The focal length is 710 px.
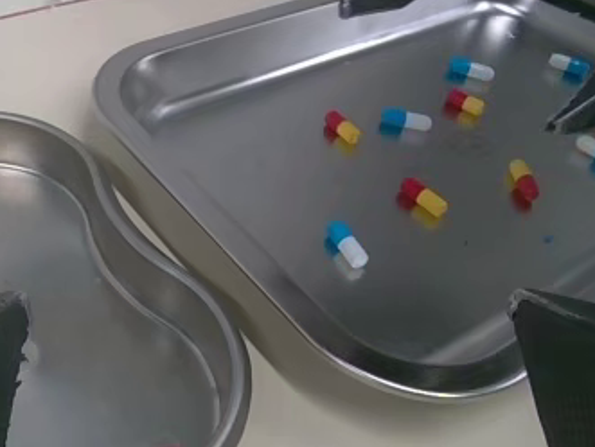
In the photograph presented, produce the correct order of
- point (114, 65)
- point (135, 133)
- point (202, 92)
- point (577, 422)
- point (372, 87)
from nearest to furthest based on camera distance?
point (577, 422) < point (135, 133) < point (114, 65) < point (202, 92) < point (372, 87)

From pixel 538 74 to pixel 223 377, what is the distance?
0.273 meters

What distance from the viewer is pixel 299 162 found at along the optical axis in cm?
30.6

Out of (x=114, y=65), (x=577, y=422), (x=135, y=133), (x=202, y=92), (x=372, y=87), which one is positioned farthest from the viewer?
(x=372, y=87)

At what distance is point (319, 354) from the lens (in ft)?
0.702

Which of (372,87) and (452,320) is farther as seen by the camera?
(372,87)

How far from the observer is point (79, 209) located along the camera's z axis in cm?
25.6

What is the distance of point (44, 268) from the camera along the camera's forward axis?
237 mm

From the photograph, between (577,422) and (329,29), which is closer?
(577,422)

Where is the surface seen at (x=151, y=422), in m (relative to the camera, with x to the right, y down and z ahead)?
(-0.042, 0.058, 0.199)

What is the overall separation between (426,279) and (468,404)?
57 millimetres

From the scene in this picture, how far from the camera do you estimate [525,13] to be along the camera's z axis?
0.441 m

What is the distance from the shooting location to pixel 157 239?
0.835 feet

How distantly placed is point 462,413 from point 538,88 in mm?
221

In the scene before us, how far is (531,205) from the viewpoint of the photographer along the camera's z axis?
31.0cm

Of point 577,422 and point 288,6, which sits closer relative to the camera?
point 577,422

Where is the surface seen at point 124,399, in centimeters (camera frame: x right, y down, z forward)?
(-5.1, 5.3, 20.4)

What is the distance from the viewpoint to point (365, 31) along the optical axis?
0.388 meters

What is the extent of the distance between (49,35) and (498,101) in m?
0.226

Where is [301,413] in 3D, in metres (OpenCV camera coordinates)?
(0.001, 0.057, 0.209)

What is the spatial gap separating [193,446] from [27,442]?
4.7 cm

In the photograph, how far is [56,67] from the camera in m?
0.324

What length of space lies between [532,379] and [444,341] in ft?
0.480
